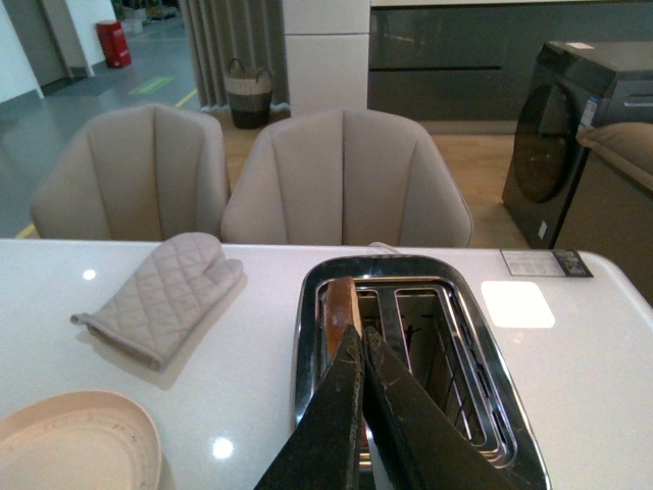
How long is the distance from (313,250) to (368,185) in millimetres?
223

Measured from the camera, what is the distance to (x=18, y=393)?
48.4 cm

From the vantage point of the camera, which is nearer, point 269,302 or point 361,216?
point 269,302

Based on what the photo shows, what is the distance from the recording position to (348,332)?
95 mm

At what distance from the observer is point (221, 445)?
1.415ft

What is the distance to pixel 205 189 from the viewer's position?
859 millimetres

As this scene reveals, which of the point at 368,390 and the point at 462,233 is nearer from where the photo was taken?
the point at 368,390

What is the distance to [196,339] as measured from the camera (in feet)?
1.820

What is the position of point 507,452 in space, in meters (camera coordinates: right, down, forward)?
(0.105, 0.117, 0.232)

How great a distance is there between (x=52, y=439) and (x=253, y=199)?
505mm

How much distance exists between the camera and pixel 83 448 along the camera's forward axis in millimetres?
417

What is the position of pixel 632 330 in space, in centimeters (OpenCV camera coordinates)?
(43.0, 11.3, 56.6)

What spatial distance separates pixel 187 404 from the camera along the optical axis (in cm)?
47.2

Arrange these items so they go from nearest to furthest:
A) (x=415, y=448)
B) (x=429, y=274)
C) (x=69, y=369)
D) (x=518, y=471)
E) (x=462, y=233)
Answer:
(x=415, y=448), (x=518, y=471), (x=429, y=274), (x=69, y=369), (x=462, y=233)

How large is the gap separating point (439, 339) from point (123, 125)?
85.7 cm

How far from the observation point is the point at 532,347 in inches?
21.35

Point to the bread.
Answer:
[340,307]

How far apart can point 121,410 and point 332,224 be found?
563 mm
